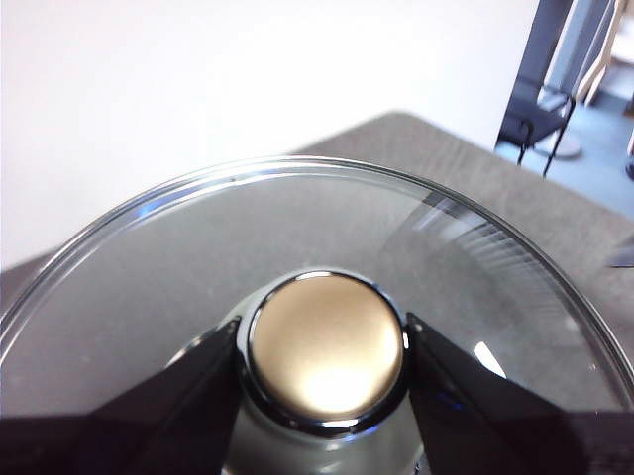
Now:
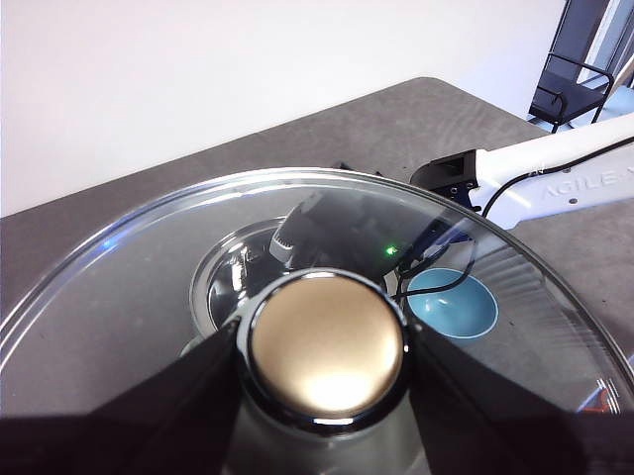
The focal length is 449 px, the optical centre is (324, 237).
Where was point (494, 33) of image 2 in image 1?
[464, 63]
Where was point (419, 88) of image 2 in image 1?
[392, 125]
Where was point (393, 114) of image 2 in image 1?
[368, 156]
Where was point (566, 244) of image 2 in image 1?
hidden
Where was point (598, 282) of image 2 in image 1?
hidden
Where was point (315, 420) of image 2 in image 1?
moved
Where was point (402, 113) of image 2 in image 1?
[377, 154]
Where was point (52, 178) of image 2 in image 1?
out of view
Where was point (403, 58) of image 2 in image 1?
[374, 94]
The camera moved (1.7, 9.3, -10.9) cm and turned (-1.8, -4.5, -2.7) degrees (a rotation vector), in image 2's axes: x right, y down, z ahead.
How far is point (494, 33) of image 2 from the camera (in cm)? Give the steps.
In image 1: (464, 63)
Lens distortion: small
Corrected for the turn = (464, 63) rotated by (1.8, 4.5, 2.7) degrees = (515, 49)
Parallax in x = 515 - 494 = 21 px
Pixels from centre = 515 - 324 = 191 px
Depth = (focal length · move right - pixels from centre · move ahead) / parallax = (449 · 1.7 - 191 · (-10.9)) / 21 = (763.3 - (-2081.9)) / 21 = 2845.2 / 21 = 135.5 cm
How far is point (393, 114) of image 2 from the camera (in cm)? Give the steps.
In image 1: (368, 156)
Lens distortion: small
Corrected for the turn = (368, 156) rotated by (1.8, 4.5, 2.7) degrees = (409, 143)
Parallax in y = 143 - 114 = 29 px
Pixels from centre = 143 - 237 = -94 px
Depth = (focal length · move down - pixels from centre · move ahead) / parallax = (449 · 9.3 - (-94) · (-10.9)) / 29 = (4175.7 - 1024.6) / 29 = 3151.1 / 29 = 108.7 cm
